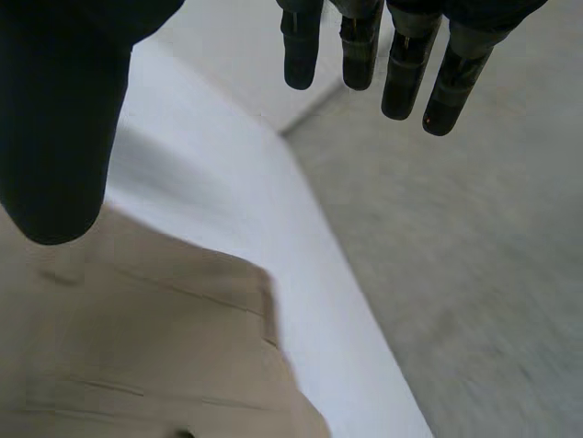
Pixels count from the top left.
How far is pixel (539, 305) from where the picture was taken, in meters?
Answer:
0.539 m
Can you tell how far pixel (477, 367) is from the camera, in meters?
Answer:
0.561 m
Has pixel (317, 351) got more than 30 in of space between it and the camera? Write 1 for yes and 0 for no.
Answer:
0
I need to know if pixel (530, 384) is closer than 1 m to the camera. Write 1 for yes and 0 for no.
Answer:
1
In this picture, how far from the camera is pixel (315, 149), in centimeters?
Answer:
88.7 cm
